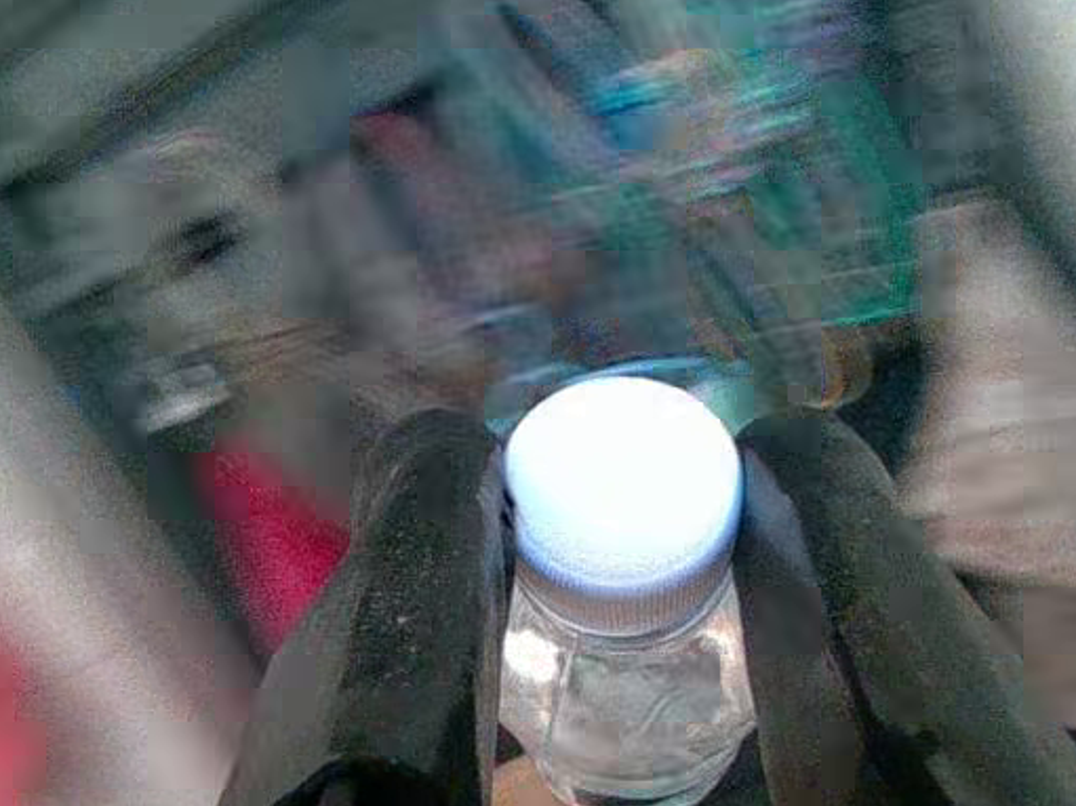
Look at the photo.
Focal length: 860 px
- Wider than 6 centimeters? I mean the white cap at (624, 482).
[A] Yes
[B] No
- B
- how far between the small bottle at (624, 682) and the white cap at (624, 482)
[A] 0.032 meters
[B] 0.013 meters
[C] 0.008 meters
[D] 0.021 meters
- A
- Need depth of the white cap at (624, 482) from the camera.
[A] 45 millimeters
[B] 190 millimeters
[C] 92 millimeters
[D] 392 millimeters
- C
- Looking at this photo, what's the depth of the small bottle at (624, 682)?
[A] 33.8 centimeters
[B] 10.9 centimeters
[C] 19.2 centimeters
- B
